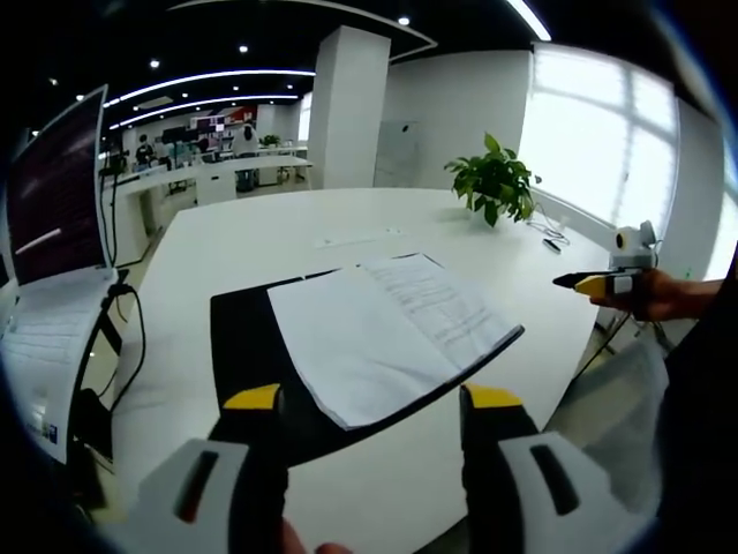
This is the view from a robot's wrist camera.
Please determine whether pixel (x=234, y=96) is closer to the camera than pixel (x=328, y=98). Yes or no?
Answer:
No
Please determine whether pixel (x=230, y=298) is closer to the camera than pixel (x=296, y=85). Yes or no?
Answer:
Yes
Please determine whether pixel (x=300, y=231) is closer to the camera than pixel (x=236, y=254). Yes or no?
Answer:
No
Where along the depth axis is pixel (x=313, y=129), counting from the camera in metres?
Answer:
It's roughly 2.67 m from the lens.
